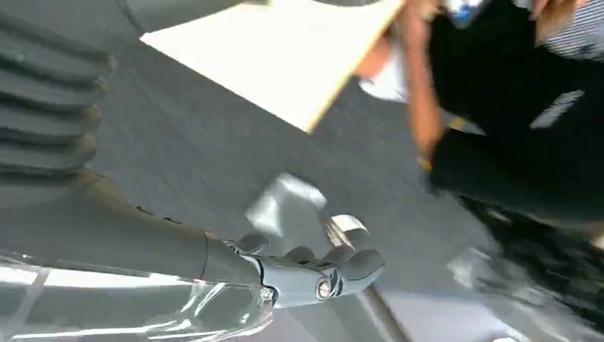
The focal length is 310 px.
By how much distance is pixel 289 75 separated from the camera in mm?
433

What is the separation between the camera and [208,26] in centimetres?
35.7

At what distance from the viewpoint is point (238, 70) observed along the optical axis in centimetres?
40.0

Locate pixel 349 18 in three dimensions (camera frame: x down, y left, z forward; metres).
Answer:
(-0.211, -0.064, 0.418)

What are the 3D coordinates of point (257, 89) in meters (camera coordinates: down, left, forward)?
(-0.116, 0.062, 0.426)

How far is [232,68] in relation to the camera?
1.298ft

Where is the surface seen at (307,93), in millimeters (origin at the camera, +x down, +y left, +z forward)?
(-119, -7, 462)

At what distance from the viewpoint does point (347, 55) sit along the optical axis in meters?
0.451

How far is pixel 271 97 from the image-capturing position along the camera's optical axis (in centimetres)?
44.2

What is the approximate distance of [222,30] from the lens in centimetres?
36.4

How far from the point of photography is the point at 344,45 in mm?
440

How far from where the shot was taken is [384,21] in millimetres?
439
